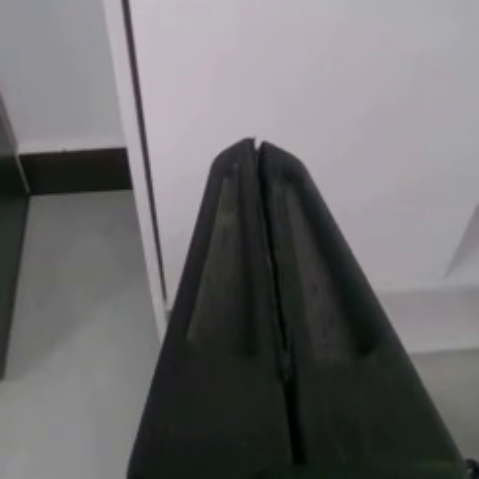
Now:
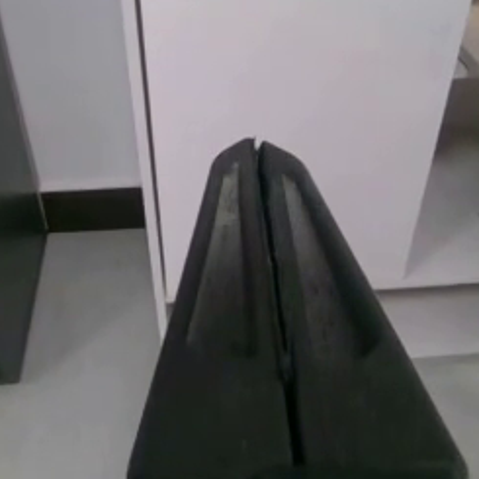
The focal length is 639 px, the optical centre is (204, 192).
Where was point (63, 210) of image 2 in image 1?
[47, 170]
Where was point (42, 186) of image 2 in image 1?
[20, 148]
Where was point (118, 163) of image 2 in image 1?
[109, 123]
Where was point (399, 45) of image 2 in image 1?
[478, 27]
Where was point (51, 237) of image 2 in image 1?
[35, 201]
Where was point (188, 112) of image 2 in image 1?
[195, 110]
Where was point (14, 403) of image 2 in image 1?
out of view
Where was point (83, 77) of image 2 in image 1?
[62, 23]
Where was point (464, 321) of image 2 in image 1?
out of view
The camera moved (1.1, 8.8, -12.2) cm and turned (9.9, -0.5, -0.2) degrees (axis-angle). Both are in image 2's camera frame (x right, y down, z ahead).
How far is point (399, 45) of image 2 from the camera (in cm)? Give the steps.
Match in image 1: (478, 27)
Lens distortion: small
With the camera's turn undone = (478, 27) rotated by (-9.9, 0.5, 0.2) degrees = (477, 141)
Parallax in y = 141 - 45 = 96 px
Pixels from centre = 141 - 192 = -51 px
Depth = (focal length * move down - pixels from centre * move ahead) / parallax = (639 * 8.8 - (-51) * (-12.2)) / 96 = (5623.2 - 622.2) / 96 = 5001 / 96 = 52.1 cm
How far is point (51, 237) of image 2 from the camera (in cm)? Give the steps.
Match in image 1: (35, 201)
Lens distortion: small
With the camera's turn undone = (35, 201) rotated by (-9.9, 0.5, 0.2) degrees = (38, 312)
Parallax in y = 312 - 237 = 75 px
Pixels from centre = 312 - 192 = 120 px
Depth = (focal length * move down - pixels from centre * move ahead) / parallax = (639 * 8.8 - 120 * (-12.2)) / 75 = (5623.2 - (-1464)) / 75 = 7087.2 / 75 = 94.5 cm
